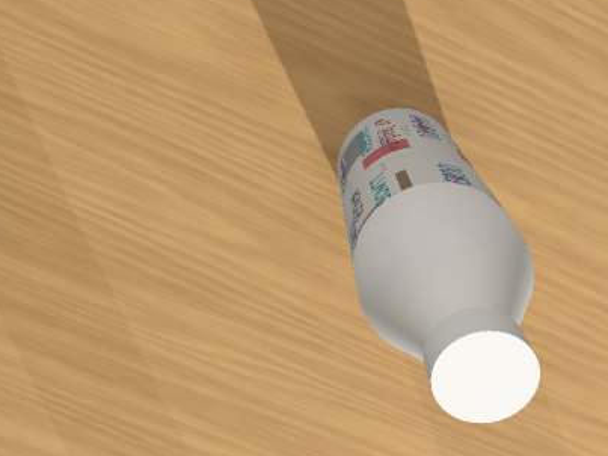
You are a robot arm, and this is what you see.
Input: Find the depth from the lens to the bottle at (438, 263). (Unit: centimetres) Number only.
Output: 23.0
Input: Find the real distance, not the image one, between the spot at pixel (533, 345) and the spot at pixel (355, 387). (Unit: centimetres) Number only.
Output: 10.4
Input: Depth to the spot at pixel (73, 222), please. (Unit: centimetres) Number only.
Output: 39.0
